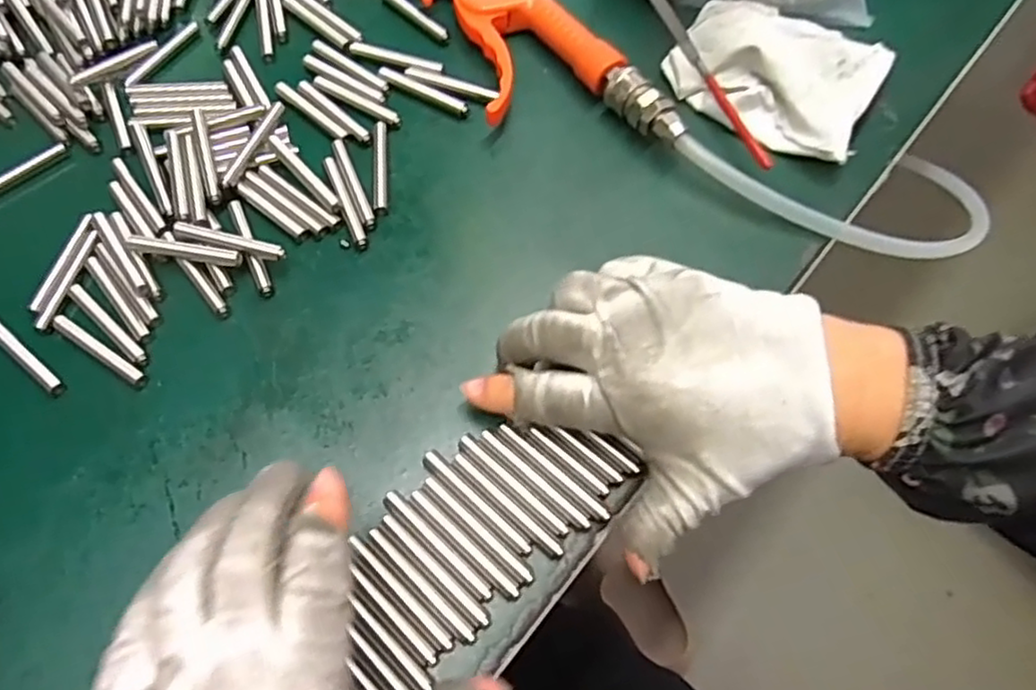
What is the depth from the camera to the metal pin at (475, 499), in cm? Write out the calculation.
Edges: (424, 456), (529, 554)
Real size across the line of sight ≈ 6.0 cm
Apparent size = √((529 − 424)² + (554 − 456)²) = 144 px
Focal length ≈ 690 px
Distance from the camera = focal length × real size ÷ apparent size = 690 × 6.0 ÷ 144 = 28.8 cm
